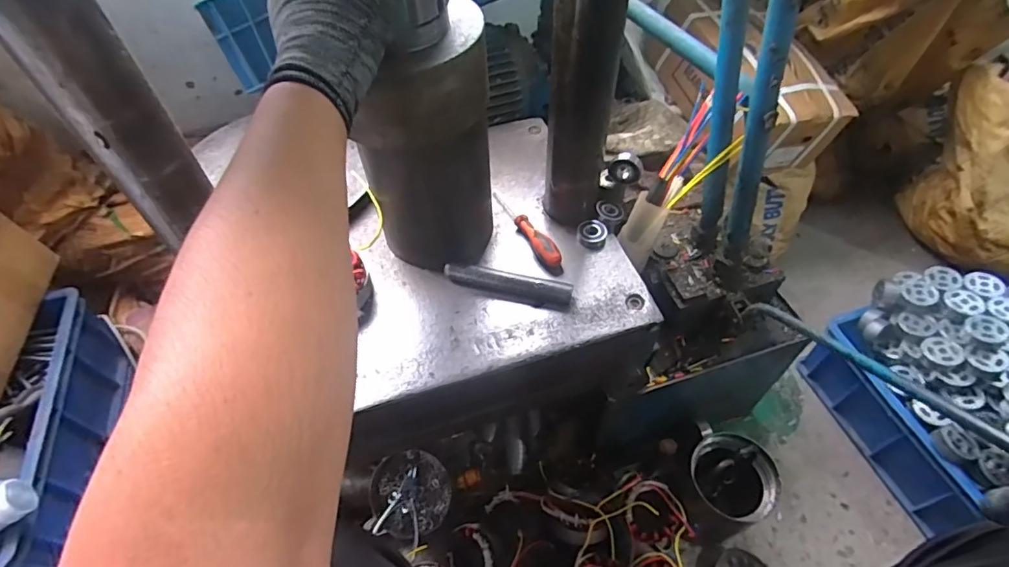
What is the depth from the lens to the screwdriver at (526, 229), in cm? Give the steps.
Opposite edges: (494, 191), (554, 274)
Actual span parallel to the image plane ≈ 12.3 cm
Span in the image = √((554 - 494)² + (274 - 191)²) = 102 px
Focal length ≈ 510 px
Distance from the camera = focal length × actual span / span in the image = 510 × 12.3 / 102 = 61.5 cm
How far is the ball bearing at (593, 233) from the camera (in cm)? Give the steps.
Opposite edges: (577, 233), (609, 233)
Actual span parallel to the image plane ≈ 3.8 cm
Span in the image = 609 - 577 = 32 px
Distance from the camera = focal length × actual span / span in the image = 510 × 3.8 / 32 = 60.6 cm
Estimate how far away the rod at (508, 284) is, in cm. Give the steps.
Opposite edges: (444, 274), (572, 299)
Actual span parallel to the image plane ≈ 14.4 cm
Span in the image = √((572 - 444)² + (299 - 274)²) = 130 px
Distance from the camera = focal length × actual span / span in the image = 510 × 14.4 / 130 = 56.5 cm
